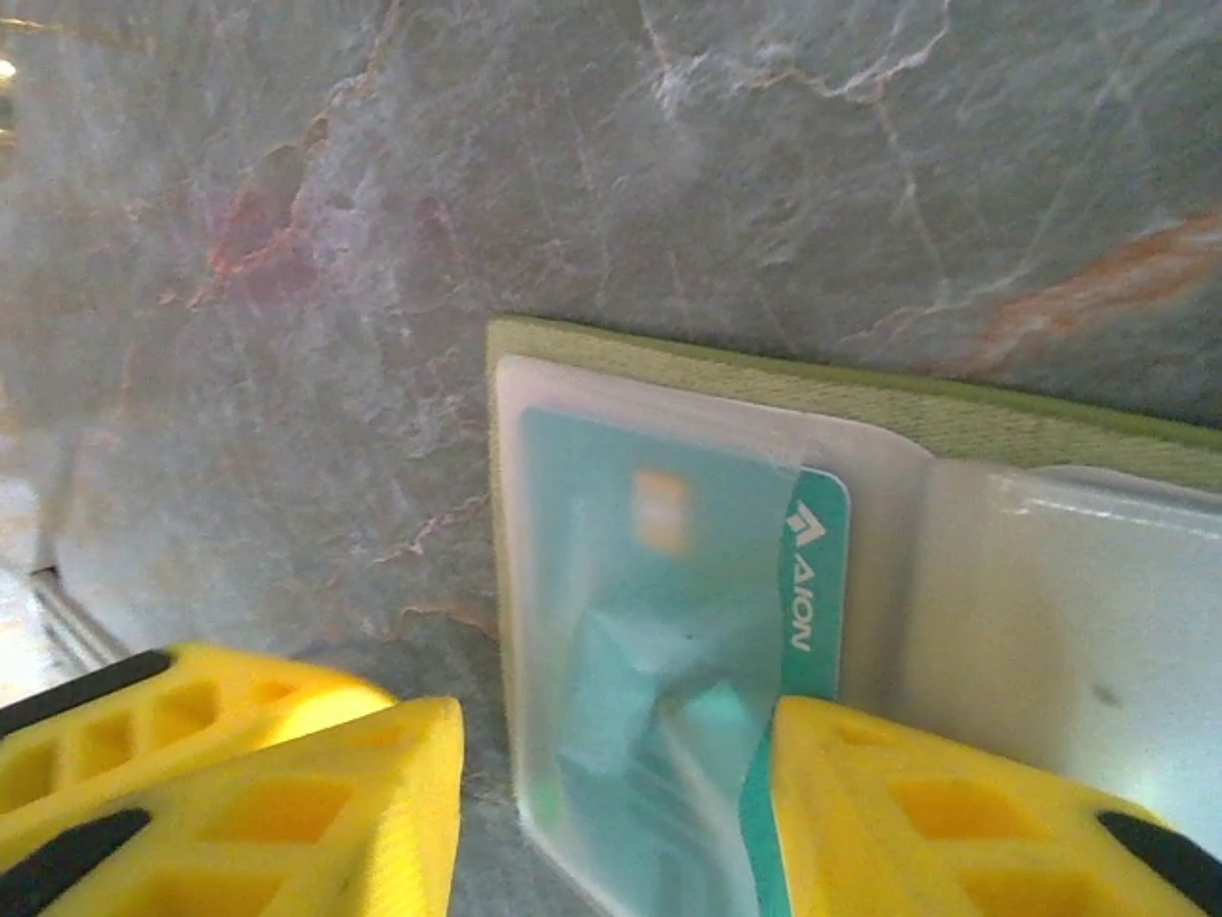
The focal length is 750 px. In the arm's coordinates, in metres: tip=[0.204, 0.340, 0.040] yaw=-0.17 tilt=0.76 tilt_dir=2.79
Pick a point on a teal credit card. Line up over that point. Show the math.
Teal credit card: pixel (684, 606)
Where the gripper would land: (695, 679)
Offset right in the image ≈ -0.003 m
Offset up in the image ≈ 0.011 m
Image right, in the arm's axes = (cos(yaw), sin(yaw)) = (cos(-0.17), sin(-0.17)) = (0.986, -0.169)
Image up, in the arm's axes = (-sin(yaw), cos(yaw)) = (0.169, 0.986)
Move = offset right · image right + offset up · image up = -0.003 · (0.986, -0.169) + 0.011 · (0.169, 0.986) = (-0.001, 0.011) m
Target = tip + move = (0.204, 0.340) + (-0.001, 0.011) = (0.203, 0.351) m
Length of the move = √((-0.001)² + 0.011²) = 0.011 m
Lined up before the move (within 0.02 m)? 0.011 < 0.02, so yes
